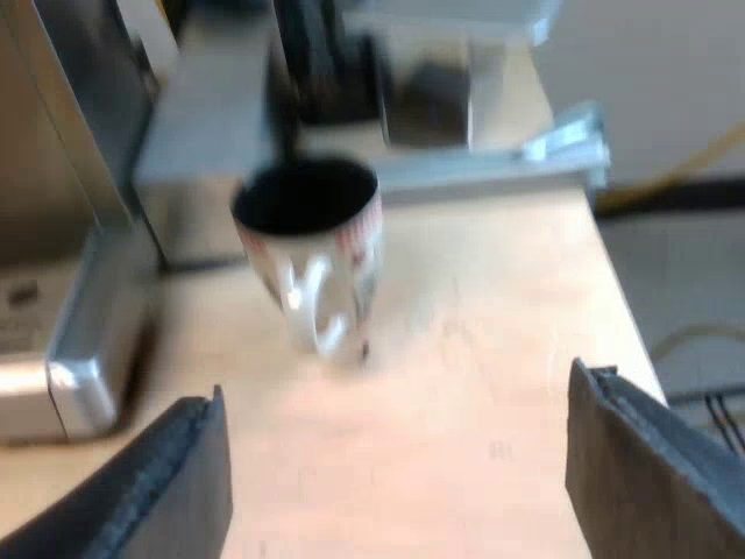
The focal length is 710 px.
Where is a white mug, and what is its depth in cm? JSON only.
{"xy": [316, 245], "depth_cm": 35.9}
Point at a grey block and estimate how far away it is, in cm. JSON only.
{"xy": [211, 140], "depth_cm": 48.4}
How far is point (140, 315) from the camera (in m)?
0.444
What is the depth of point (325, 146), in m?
0.594
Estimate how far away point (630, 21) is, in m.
1.285
